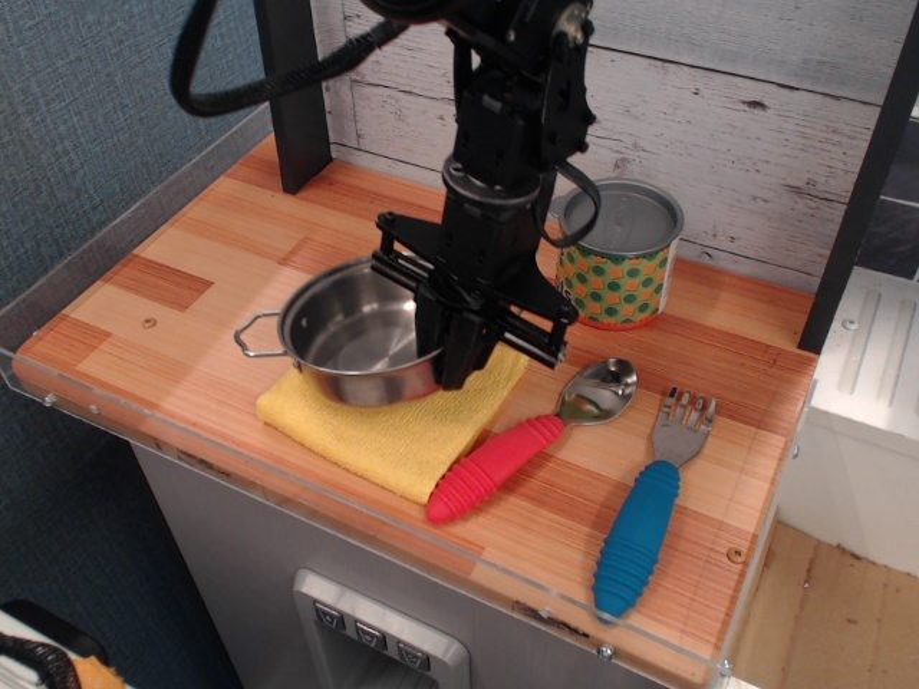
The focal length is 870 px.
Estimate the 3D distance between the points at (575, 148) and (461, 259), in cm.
6.5
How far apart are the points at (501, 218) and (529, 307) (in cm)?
4.1
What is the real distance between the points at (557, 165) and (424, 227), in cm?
7.6
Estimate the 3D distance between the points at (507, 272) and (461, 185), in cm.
5.4
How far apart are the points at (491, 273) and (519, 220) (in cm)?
2.5
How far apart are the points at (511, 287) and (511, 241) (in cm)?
1.9
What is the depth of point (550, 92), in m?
0.304
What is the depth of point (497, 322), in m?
0.381
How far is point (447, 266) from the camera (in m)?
0.373
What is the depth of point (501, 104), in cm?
32.0
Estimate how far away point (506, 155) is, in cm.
32.8
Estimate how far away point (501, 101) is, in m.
0.322
